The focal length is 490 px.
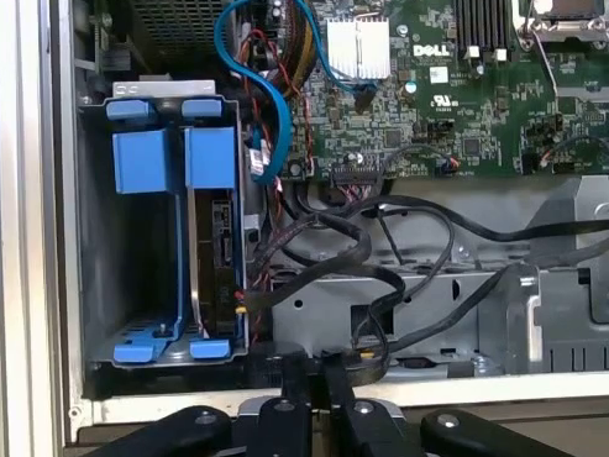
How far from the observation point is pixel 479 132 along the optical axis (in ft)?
1.205

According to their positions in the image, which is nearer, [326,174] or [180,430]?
[180,430]

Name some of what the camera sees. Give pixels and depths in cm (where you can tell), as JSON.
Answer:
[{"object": "disk", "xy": [216, 246], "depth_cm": 21.5}, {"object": "blue wire", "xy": [279, 108]}]

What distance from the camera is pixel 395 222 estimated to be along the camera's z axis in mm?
371

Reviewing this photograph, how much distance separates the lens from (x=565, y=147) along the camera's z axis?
0.373 metres

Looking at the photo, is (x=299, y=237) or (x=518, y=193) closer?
(x=299, y=237)

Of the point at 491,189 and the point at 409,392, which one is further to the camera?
the point at 491,189

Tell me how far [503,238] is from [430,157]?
76mm

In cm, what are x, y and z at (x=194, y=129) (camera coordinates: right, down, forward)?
(-4.8, -4.3, 20.9)

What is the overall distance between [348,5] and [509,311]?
239 millimetres

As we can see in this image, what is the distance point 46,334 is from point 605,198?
37.2 cm

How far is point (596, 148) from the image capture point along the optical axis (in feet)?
1.234

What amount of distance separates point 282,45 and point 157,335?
200 millimetres

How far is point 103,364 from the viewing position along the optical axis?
0.203 meters

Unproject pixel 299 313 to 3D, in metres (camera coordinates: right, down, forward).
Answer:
(-0.003, 0.047, 0.271)

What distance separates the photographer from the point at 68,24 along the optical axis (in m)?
0.194

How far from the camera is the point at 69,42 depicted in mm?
194

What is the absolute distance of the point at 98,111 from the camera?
0.209 meters
